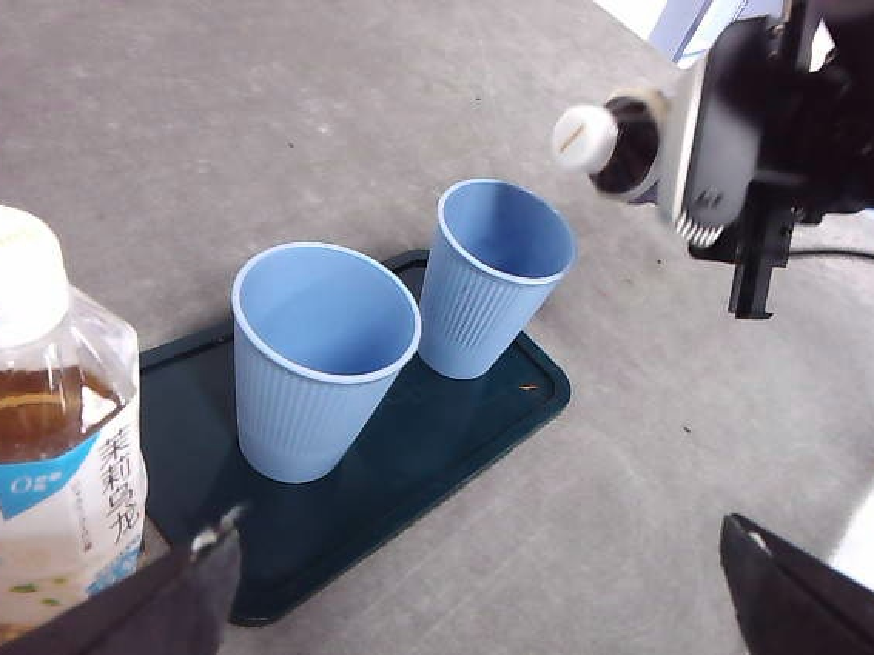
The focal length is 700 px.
depth from camera for the bottle located at x=60, y=466
Answer in centimetres. Roughly is fine. 18
From the wrist camera view, is the bottle located at x=60, y=466 on the gripper's left side? Yes or no? Yes.
